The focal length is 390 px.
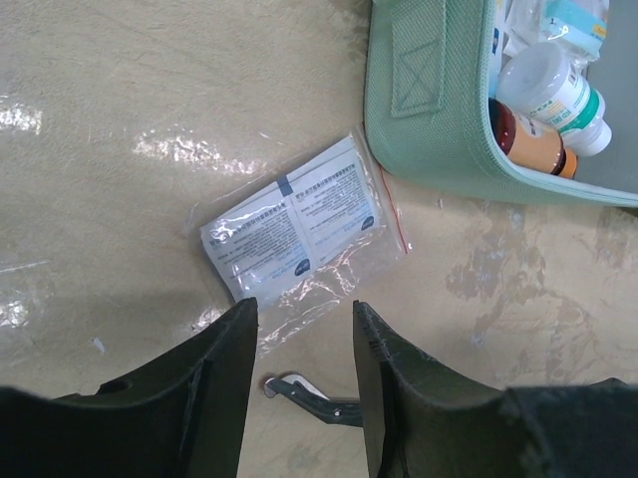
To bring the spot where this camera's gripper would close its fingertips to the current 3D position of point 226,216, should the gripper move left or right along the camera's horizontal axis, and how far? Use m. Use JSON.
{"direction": "left", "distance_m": 0.038}

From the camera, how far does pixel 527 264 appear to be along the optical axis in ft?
1.08

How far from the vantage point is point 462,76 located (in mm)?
165

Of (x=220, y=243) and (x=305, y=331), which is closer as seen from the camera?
(x=220, y=243)

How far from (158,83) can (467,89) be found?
134 millimetres

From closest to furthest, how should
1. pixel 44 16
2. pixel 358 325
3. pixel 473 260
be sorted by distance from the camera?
pixel 358 325 → pixel 44 16 → pixel 473 260

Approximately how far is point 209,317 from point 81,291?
0.183 ft

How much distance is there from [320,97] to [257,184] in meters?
0.06

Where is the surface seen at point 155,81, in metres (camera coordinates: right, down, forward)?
(-0.075, -0.071, 0.169)

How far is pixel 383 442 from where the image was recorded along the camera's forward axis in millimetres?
75

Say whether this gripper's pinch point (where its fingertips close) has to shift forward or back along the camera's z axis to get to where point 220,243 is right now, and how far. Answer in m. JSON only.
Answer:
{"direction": "forward", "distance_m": 0.032}

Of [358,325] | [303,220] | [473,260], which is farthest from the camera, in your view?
[473,260]

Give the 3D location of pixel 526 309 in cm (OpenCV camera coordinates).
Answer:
(17.5, 5.8, 33.5)

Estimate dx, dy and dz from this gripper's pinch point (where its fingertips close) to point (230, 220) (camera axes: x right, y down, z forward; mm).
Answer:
(-36, -35, 34)

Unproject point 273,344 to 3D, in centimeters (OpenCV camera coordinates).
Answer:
(-2.8, 5.5, 21.1)

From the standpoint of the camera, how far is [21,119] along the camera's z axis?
0.15 metres

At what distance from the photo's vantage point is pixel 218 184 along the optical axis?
0.19 meters

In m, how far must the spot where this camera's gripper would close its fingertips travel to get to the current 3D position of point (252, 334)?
0.02

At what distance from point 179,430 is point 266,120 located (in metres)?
0.16

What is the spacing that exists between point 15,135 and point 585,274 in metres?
0.45

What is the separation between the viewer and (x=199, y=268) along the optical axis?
188mm

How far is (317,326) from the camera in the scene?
226 mm

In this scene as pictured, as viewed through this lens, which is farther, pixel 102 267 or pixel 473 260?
pixel 473 260

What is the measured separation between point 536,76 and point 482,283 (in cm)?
14.9

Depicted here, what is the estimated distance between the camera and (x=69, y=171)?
156 mm

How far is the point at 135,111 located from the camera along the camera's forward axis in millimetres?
166

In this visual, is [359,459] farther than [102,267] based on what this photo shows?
Yes
